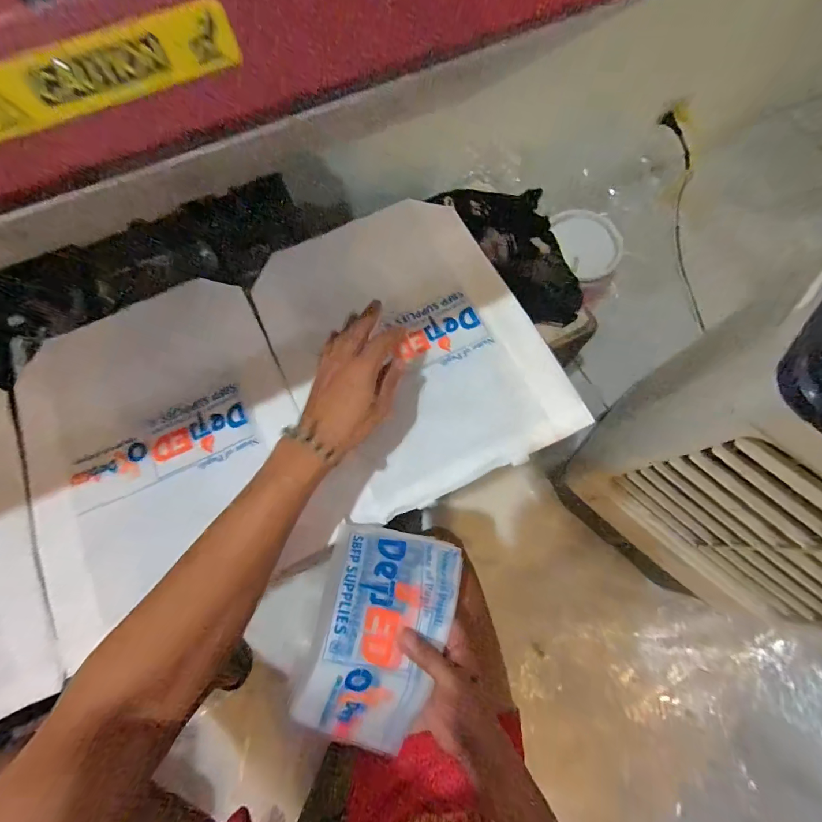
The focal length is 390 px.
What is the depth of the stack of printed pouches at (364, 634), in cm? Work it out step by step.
Endpoints: (406, 532), (344, 744)
True span: about 22.3 cm
Span in the image = sqrt((406 - 344)^2 + (744 - 532)^2) = 221 px
Distance = focal length * true span / span in the image = 390 * 22.3 / 221 = 39.4 cm
